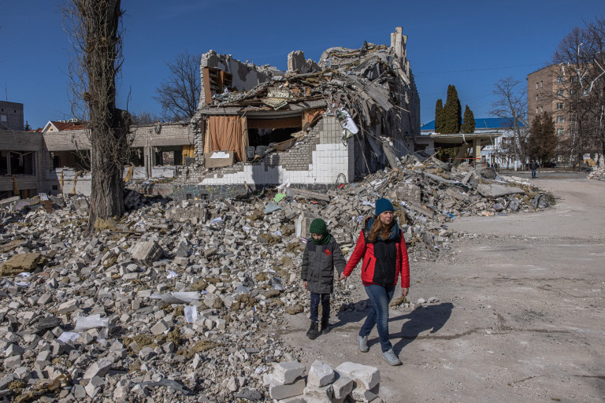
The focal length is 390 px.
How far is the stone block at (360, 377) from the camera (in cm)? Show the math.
Edge pixels: (338, 365), (379, 383)
True size ~ 36.9 cm
Apparent size = sqrt((379 - 338)**2 + (383 - 365)**2) = 45 px
Depth = focal length * true size / apparent size = 390 * 36.9 / 45 = 319.8 cm
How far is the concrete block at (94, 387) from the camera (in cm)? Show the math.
Edge pixels: (102, 378), (87, 395)
True size ~ 20.5 cm
Apparent size = sqrt((102 - 87)**2 + (395 - 378)**2) = 23 px
Depth = focal length * true size / apparent size = 390 * 20.5 / 23 = 347.6 cm
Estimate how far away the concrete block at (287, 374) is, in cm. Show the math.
Edge pixels: (272, 370), (304, 370)
True size ~ 26.7 cm
Apparent size = 304 - 272 = 32 px
Depth = focal length * true size / apparent size = 390 * 26.7 / 32 = 325.4 cm
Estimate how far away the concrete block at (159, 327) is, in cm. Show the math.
Edge pixels: (152, 334), (166, 321)
True size ~ 22.6 cm
Apparent size = sqrt((166 - 152)**2 + (334 - 321)**2) = 19 px
Depth = focal length * true size / apparent size = 390 * 22.6 / 19 = 463.9 cm
